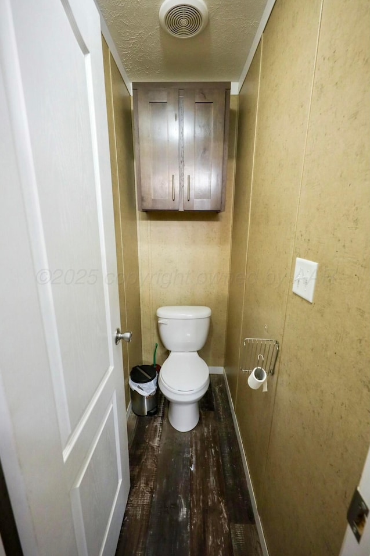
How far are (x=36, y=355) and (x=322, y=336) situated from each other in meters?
0.69

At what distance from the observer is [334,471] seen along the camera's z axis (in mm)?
503

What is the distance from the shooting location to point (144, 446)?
1.39 meters

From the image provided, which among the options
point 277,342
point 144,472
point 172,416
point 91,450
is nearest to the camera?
point 91,450

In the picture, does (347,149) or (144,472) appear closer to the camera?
(347,149)

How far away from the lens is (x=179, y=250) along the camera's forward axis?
1.79 m

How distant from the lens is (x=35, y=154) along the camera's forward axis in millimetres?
428

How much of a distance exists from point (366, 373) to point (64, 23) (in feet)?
3.57

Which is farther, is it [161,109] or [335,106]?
[161,109]

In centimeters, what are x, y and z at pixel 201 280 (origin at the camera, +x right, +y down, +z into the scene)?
(15, 2, 185)

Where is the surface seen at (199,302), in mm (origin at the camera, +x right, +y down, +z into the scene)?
(134, 220, 1889)

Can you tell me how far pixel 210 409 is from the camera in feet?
5.45

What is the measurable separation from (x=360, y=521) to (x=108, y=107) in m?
1.72

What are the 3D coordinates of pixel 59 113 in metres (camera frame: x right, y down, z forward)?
(-0.31, -0.40, 0.51)

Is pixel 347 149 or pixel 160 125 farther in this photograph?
pixel 160 125

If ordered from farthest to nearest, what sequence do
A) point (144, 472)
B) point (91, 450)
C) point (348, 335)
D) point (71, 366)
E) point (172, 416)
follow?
point (172, 416) > point (144, 472) > point (91, 450) > point (71, 366) > point (348, 335)

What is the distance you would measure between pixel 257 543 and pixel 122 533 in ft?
2.06

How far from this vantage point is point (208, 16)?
993mm

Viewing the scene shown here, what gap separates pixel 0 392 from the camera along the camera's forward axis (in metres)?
0.33

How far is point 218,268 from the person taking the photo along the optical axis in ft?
6.00

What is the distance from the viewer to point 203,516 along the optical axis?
1046 millimetres

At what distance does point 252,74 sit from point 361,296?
142 cm

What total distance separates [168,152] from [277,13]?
789 millimetres
